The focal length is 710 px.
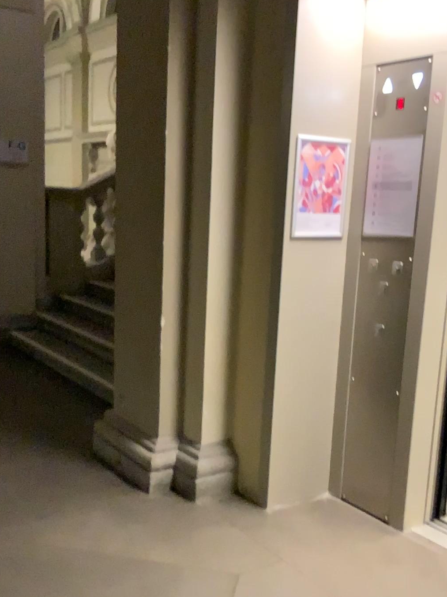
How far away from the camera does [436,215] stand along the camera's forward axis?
10.2 ft

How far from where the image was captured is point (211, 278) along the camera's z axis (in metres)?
3.46

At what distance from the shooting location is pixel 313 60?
127 inches

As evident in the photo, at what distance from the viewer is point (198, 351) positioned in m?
3.53

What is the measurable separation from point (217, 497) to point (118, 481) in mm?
562

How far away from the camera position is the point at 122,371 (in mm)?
3840

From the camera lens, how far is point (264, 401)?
3.41 metres

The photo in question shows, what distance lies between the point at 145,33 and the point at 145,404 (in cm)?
185

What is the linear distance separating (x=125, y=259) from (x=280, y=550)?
5.42ft

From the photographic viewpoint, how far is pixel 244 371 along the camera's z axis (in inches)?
139

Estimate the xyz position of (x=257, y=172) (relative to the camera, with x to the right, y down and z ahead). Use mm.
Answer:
(164, -599, 3423)

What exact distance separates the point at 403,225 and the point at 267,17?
1124 mm

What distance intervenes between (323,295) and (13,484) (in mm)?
1847

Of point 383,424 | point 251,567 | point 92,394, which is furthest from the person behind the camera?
point 92,394

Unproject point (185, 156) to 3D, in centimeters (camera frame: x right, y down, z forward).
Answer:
(-19, -69, 348)

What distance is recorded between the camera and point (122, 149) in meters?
3.62

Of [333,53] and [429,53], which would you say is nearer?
[429,53]

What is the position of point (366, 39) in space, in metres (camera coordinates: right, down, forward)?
(0.65, -1.17, 3.28)

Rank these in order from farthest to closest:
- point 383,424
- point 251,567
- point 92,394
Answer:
point 92,394 → point 383,424 → point 251,567

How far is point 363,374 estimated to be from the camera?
3405 mm

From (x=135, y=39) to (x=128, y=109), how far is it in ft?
1.09

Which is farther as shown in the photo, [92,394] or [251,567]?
[92,394]
